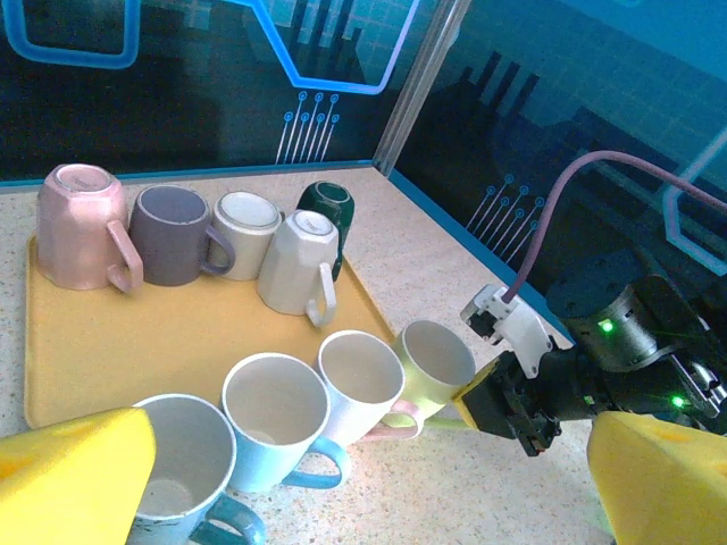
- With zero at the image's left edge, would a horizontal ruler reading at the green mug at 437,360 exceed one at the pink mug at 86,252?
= yes
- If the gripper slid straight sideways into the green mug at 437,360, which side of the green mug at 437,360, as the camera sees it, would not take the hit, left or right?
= right
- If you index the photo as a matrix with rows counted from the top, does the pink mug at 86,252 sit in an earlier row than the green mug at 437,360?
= yes
